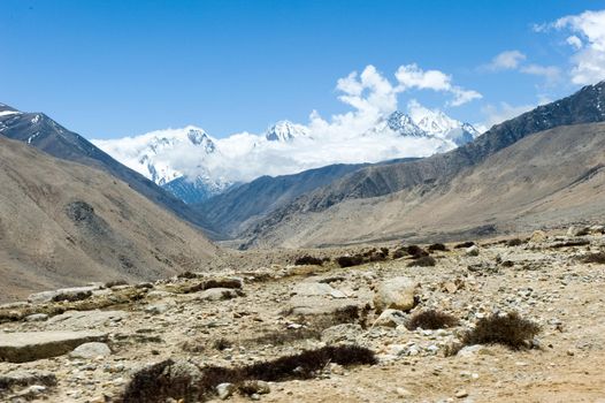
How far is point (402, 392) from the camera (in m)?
11.766
